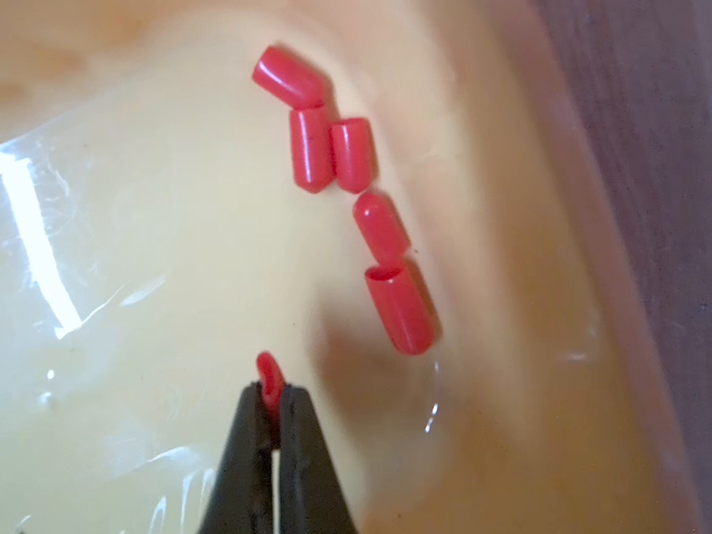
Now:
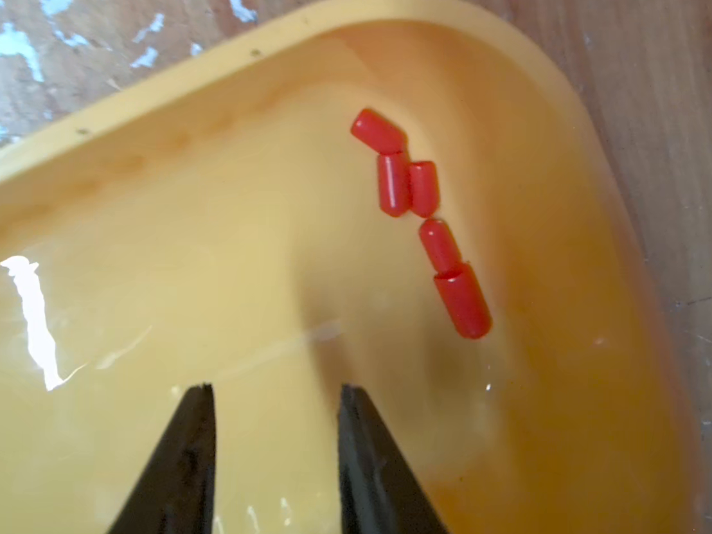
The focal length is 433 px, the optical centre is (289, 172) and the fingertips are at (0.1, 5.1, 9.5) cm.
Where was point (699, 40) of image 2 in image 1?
out of view
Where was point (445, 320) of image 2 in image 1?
[381, 329]
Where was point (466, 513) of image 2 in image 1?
out of view
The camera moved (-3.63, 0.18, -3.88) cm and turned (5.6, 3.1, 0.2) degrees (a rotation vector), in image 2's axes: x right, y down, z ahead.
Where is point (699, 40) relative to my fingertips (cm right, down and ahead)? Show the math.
In image 1: out of view, so can't triangulate
Estimated depth ≈ 16.8 cm
Right of the camera ≈ 16.0 cm
Down from the camera ≈ -4.8 cm
Offset = (right, down, depth) − fingertips = (16.0, -4.8, 16.8) − (0.1, 5.1, 9.5) = (15.9, -9.9, 7.3) cm
Between the fingers? no
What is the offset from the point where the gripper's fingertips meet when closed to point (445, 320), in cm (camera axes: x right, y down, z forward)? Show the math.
In image 1: (381, 329)
Lens distortion: small
With the camera's turn undone = (381, 329) rotated by (-5.6, -3.1, -0.2) degrees = (361, 377)
Shift in x = 361 − 445 = -84 px
Pixels from centre = 361 − 289 = 72 px
Depth = (focal length × move right − pixels from centre × move ahead) ÷ shift = (433 × (-3.63) − 72 × (-3.88)) ÷ (-84) = (-1571.79 − (-279.36)) ÷ (-84) = -1292.43 ÷ (-84) = 15.4 cm
Right of the camera ≈ 5.6 cm
Down from the camera ≈ 4.9 cm
Offset = (right, down, depth) − fingertips = (5.6, 4.9, 15.4) − (0.1, 5.1, 9.5) = (5.5, -0.2, 5.9) cm
Between the fingers? no
